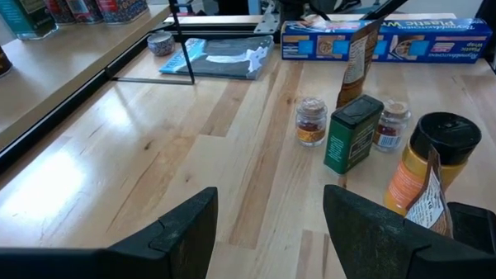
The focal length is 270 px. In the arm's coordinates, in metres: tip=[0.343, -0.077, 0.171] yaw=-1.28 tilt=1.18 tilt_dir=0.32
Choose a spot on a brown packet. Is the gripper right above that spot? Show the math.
Brown packet: pixel (427, 213)
Spot straight below the gripper: below the picture
Offset right in the picture: about 0.118 m
Offset up in the picture: about 0.044 m
Picture right, in the arm's axes = (cos(yaw), sin(yaw)) = (cos(-1.28), sin(-1.28)) = (0.287, -0.958)
Picture up, in the arm's axes = (-sin(yaw), cos(yaw)) = (0.958, 0.287)
Move = offset right * picture right + offset up * picture up = 0.118 * (0.287, -0.958) + 0.044 * (0.958, 0.287) = (0.076, -0.100) m
Target = tip + move = (0.343, -0.077) + (0.076, -0.100) = (0.419, -0.177) m
Distance to move = sqrt(0.076^2 + (-0.100)^2) = 0.126 m
Lined up (within 0.02 m)? 0.126 >= 0.02, so no
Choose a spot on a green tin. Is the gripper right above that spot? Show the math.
Green tin: pixel (354, 120)
Spot straight below the gripper: below the picture
Offset right in the picture: about 0.099 m
Offset up in the picture: about 0.160 m
Picture right, in the arm's axes = (cos(yaw), sin(yaw)) = (cos(-1.28), sin(-1.28)) = (0.287, -0.958)
Picture up, in the arm's axes = (-sin(yaw), cos(yaw)) = (0.958, 0.287)
Move = offset right * picture right + offset up * picture up = 0.099 * (0.287, -0.958) + 0.160 * (0.958, 0.287) = (0.182, -0.049) m
Target = tip + move = (0.343, -0.077) + (0.182, -0.049) = (0.525, -0.126) m
Distance to move = sqrt(0.182^2 + (-0.049)^2) = 0.188 m
Lined up (within 0.02 m)? 0.188 >= 0.02, so no
